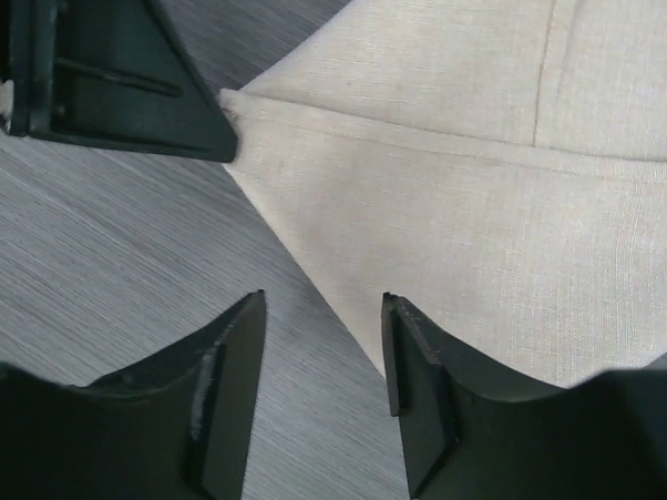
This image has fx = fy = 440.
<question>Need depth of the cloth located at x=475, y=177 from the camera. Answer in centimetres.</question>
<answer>21.3 cm.</answer>
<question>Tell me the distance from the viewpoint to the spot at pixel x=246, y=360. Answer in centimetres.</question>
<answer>Approximately 11.7 cm.</answer>
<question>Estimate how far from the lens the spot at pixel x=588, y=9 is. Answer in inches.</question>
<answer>The spot at pixel x=588, y=9 sits about 8.1 in away.</answer>
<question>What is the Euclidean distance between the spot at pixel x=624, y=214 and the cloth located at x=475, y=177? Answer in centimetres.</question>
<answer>I'd say 7.3 cm.</answer>
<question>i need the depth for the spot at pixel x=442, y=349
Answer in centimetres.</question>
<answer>It's 9.5 cm away.</answer>
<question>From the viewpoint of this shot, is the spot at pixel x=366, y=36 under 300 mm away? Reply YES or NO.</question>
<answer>YES</answer>
